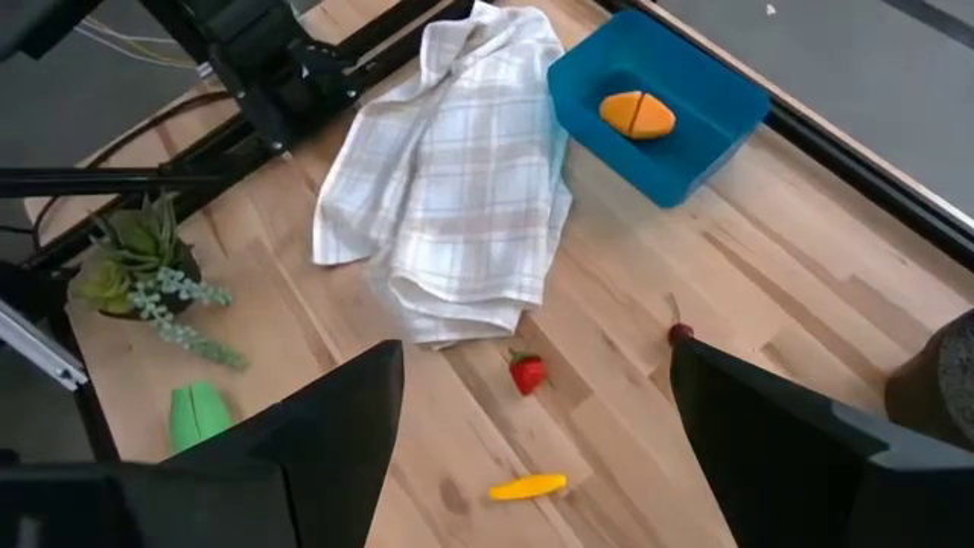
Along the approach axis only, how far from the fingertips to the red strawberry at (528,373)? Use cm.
27.4cm ahead.
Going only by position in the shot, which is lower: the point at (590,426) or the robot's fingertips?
The point at (590,426) is lower in the shot.
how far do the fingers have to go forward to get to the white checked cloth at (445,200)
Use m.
0.413m forward.
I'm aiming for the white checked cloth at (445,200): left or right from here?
Left, as far as I can tell.
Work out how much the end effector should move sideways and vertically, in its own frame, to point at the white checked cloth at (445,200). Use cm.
Move 6.5cm left and 5.4cm down.
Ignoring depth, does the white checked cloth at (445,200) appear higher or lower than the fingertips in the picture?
The white checked cloth at (445,200) is higher in the picture.
